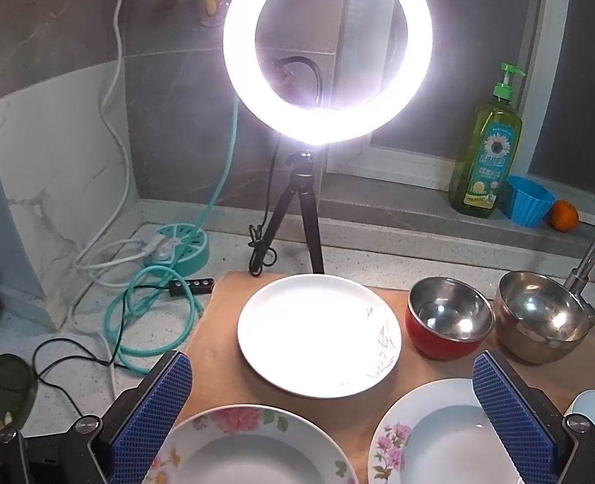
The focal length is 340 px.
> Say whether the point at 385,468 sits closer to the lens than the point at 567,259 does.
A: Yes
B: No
A
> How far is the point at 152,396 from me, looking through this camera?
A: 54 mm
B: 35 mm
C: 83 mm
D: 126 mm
C
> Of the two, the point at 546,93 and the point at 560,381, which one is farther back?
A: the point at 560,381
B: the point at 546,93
B
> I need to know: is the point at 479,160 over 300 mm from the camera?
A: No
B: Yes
B
